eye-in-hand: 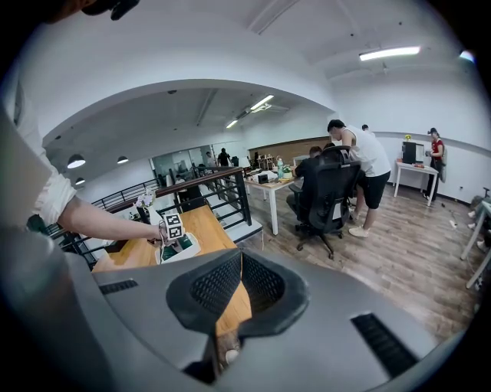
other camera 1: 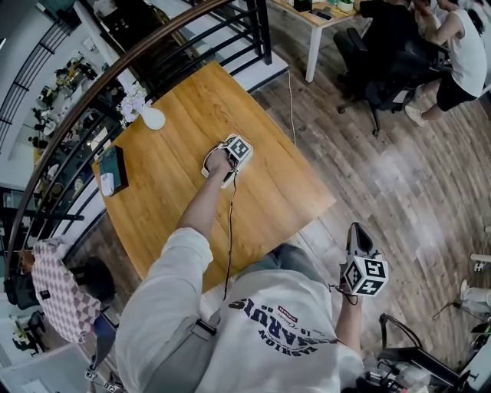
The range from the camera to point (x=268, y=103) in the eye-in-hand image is 3.9 m.
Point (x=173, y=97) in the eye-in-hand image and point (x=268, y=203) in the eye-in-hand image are 4.4 m apart.
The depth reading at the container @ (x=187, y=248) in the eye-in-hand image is 0.5 m.
